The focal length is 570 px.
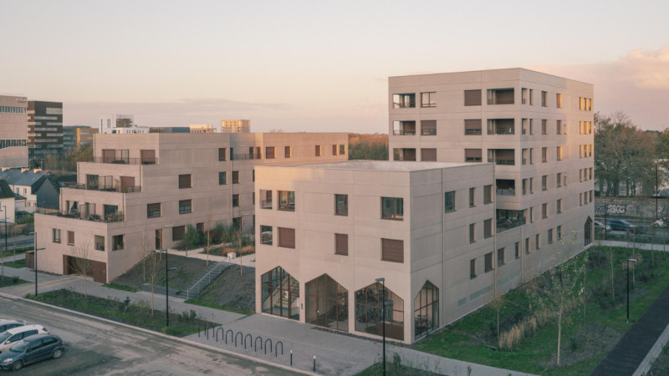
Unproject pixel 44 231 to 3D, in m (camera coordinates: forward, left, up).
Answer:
(53.62, 27.23, -4.13)

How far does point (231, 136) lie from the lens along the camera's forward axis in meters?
60.8

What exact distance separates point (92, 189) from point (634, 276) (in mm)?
48098

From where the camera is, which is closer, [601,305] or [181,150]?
[601,305]

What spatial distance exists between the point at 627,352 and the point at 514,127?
22.1 meters

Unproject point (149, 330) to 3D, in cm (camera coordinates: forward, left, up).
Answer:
(3531, 1146, -882)

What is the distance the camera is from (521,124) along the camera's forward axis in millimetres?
47281

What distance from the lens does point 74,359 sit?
100 ft

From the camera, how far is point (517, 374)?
2658 centimetres

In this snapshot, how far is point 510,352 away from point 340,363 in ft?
29.7

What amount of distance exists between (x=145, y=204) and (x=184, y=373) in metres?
26.8

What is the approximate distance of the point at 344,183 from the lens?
113ft

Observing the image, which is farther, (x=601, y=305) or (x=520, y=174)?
(x=520, y=174)

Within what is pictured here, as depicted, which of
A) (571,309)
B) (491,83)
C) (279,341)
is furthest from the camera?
(491,83)

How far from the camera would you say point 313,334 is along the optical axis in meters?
33.8

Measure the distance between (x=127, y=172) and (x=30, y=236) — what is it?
1129 inches

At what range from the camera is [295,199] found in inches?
1454

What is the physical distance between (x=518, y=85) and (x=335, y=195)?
20841 millimetres

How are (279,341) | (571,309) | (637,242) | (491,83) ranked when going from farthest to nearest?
(637,242), (491,83), (571,309), (279,341)

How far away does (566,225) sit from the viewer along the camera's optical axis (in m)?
56.1

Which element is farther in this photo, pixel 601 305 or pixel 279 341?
pixel 601 305

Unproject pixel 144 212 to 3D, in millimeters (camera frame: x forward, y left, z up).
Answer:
(51719, 17242, -2236)

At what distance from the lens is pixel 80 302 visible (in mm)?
42031
